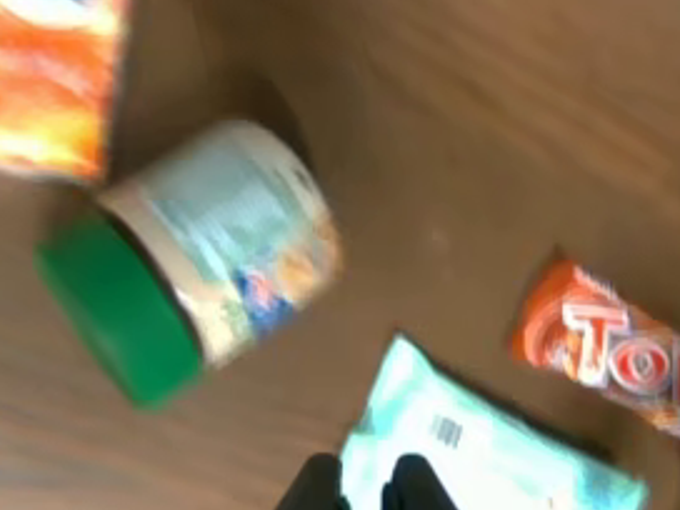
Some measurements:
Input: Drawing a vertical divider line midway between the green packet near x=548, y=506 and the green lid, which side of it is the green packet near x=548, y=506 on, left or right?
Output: Right.
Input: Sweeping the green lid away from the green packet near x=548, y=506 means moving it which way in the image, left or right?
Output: Left.
